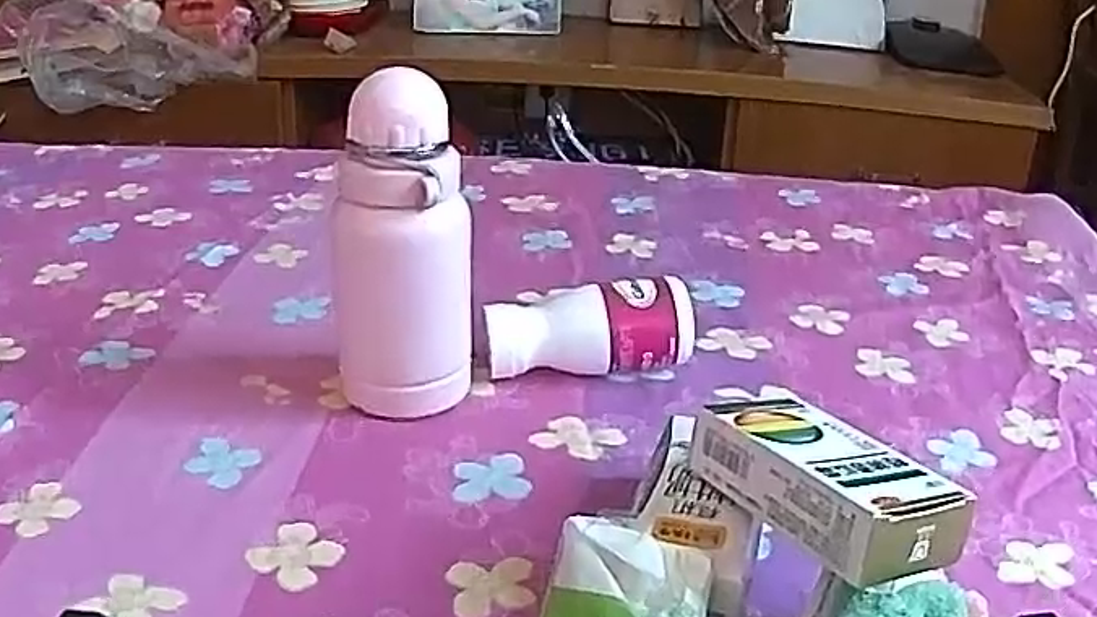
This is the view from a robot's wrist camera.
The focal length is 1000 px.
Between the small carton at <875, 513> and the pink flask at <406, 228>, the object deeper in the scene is the pink flask.
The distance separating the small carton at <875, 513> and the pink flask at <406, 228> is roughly 24.9cm.
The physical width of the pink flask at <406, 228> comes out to 6.4cm.
